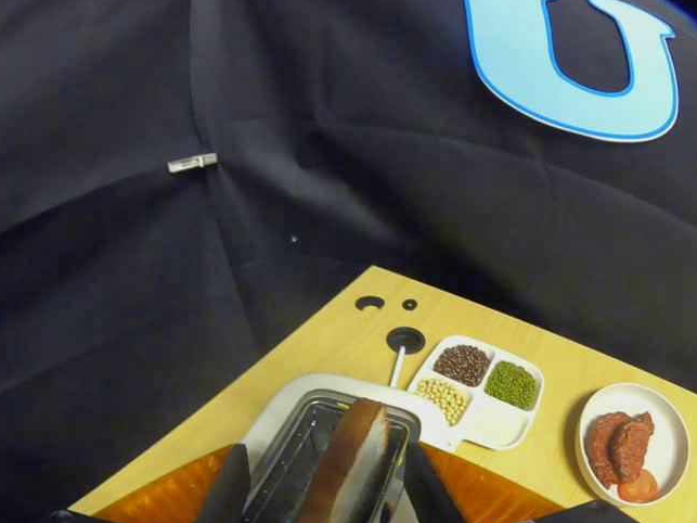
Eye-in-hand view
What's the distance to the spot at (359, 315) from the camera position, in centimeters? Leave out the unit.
54.1
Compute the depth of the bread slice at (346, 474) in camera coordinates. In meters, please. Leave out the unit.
0.120
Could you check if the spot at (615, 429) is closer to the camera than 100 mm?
nope
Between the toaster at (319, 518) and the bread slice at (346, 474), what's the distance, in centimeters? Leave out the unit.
2.4
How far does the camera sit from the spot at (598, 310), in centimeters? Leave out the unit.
47.3
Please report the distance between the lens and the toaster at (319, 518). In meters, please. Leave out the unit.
0.103
